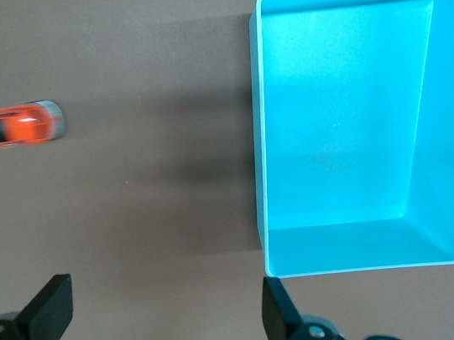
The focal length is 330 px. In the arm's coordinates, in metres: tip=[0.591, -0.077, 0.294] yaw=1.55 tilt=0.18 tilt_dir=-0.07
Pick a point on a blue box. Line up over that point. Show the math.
Blue box: pixel (354, 57)
Where the gripper would land: (183, 148)
Error right in the picture ≈ 0.221 m
Error up in the picture ≈ 0.117 m
Picture right, in the arm's axes = (cos(yaw), sin(yaw)) = (cos(1.55), sin(1.55)) = (0.021, 1.000)
Picture up, in the arm's axes = (-sin(yaw), cos(yaw)) = (-1.000, 0.021)
Move = error right * picture right + error up * picture up = 0.221 * (0.021, 1.000) + 0.117 * (-1.000, 0.021) = (-0.112, 0.223) m
Target = tip + move = (0.591, -0.077) + (-0.112, 0.223) = (0.479, 0.146) m
Length of the move = sqrt((-0.112)^2 + 0.223^2) = 0.250 m
Lined up before the move (within 0.02 m)? 0.250 >= 0.02, so no
